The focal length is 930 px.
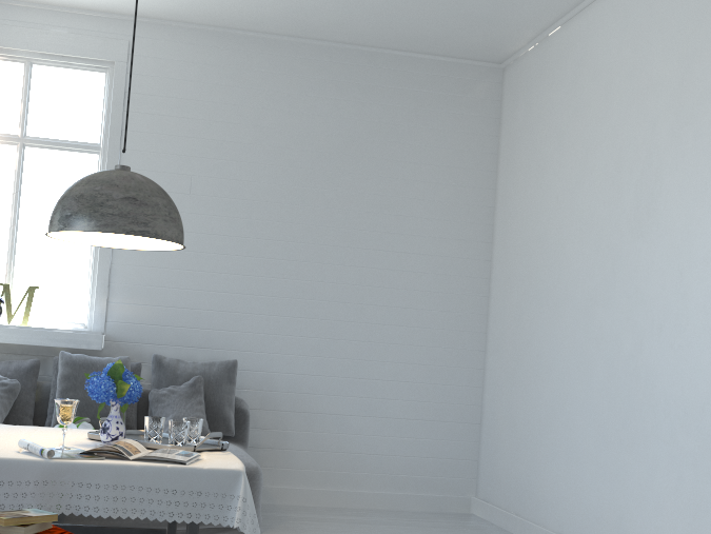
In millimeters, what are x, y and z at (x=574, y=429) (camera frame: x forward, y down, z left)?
(6063, 1042, -1400)

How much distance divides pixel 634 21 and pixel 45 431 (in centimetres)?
418

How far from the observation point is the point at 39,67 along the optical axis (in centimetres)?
710

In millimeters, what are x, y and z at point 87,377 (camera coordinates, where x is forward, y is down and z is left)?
(3944, 476, 1154)

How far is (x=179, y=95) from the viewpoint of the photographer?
7.27 metres

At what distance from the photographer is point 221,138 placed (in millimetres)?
7318

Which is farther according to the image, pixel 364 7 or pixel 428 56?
pixel 428 56

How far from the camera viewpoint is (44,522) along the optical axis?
278cm

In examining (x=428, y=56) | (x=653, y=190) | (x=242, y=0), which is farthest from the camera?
(x=428, y=56)

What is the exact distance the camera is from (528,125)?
729 centimetres

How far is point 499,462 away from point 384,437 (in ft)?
3.00

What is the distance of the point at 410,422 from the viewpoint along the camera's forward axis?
7.49 meters

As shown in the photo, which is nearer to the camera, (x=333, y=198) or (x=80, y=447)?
(x=80, y=447)

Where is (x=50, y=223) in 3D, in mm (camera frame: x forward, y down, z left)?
(3840, -182, 1278)

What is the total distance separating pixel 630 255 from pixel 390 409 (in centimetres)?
257

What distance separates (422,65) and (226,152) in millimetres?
1774

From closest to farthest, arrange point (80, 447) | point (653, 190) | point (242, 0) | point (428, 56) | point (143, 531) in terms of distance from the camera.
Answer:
point (80, 447) < point (143, 531) < point (653, 190) < point (242, 0) < point (428, 56)

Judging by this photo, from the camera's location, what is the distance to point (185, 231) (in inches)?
283

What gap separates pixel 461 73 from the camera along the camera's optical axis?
308 inches

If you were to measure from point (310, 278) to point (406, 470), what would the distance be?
171cm

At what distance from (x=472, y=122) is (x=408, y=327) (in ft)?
5.80

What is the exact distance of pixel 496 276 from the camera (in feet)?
24.9

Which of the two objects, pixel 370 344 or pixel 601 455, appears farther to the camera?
pixel 370 344
